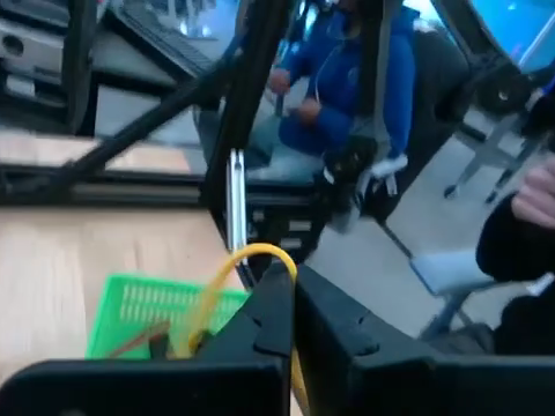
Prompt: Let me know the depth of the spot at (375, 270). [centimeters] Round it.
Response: 206

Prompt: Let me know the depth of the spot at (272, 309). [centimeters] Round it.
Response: 8

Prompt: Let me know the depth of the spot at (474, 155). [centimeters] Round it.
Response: 341

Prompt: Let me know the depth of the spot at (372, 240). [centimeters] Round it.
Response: 231

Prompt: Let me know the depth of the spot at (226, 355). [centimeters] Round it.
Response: 6

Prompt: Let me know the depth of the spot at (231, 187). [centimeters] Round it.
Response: 51

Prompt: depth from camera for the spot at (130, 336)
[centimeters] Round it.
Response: 36

